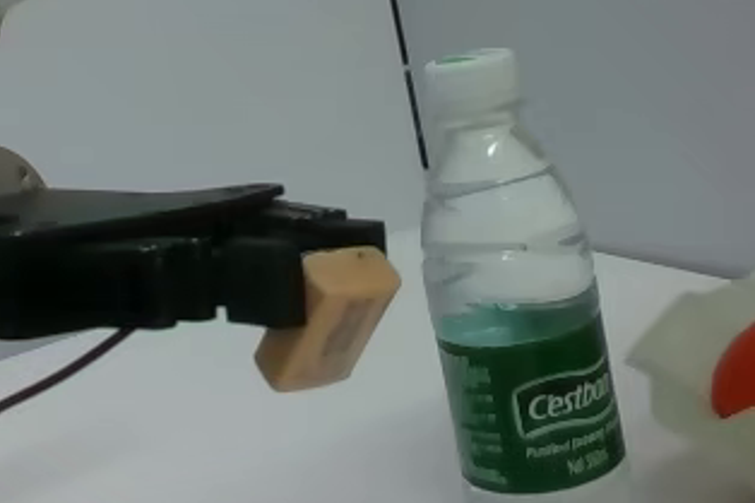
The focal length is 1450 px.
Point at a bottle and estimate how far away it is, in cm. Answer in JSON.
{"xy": [525, 340], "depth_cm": 49.5}
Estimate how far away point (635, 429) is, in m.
0.619
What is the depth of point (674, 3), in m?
0.780
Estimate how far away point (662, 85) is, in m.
0.804
